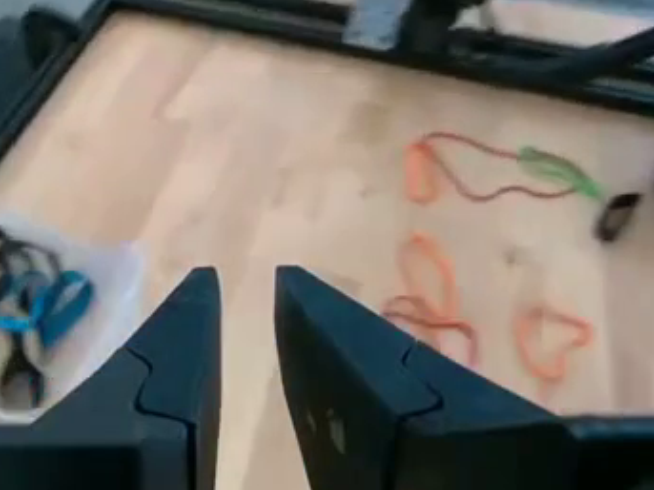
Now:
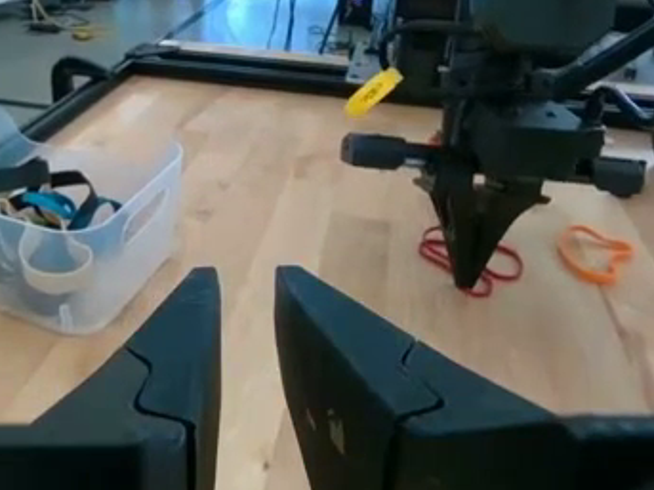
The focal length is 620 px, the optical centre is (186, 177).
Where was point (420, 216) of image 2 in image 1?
[390, 272]
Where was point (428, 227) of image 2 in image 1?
[394, 290]
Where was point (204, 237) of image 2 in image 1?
hidden
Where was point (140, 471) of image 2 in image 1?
on the gripper
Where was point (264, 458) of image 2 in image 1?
out of view
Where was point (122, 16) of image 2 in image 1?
out of view
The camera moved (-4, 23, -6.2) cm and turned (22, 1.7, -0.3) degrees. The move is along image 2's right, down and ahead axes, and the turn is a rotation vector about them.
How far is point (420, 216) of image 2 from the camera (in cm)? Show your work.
In image 1: (390, 272)
Lens distortion: small
Without the rotation = (390, 272) rotated by (-22, -1.7, 0.3) degrees = (397, 544)
Disparity in y = 544 − 216 = 328 px
Pixels from centre = 544 − 177 = 367 px
Depth = (focal length × move down − pixels from centre × move ahead) ÷ disparity = (620 × 23 − 367 × (-6.2)) ÷ 328 = (14260 − (-2275.4)) ÷ 328 = 16535.4 ÷ 328 = 50.4 cm
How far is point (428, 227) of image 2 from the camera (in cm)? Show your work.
In image 1: (394, 290)
Lens distortion: small
Without the rotation = (394, 290) rotated by (-22, -1.7, 0.3) degrees = (404, 568)
Disparity in y = 568 − 227 = 341 px
Pixels from centre = 568 − 177 = 391 px
Depth = (focal length × move down − pixels from centre × move ahead) ÷ disparity = (620 × 23 − 391 × (-6.2)) ÷ 341 = (14260 − (-2424.2)) ÷ 341 = 16684.2 ÷ 341 = 48.9 cm
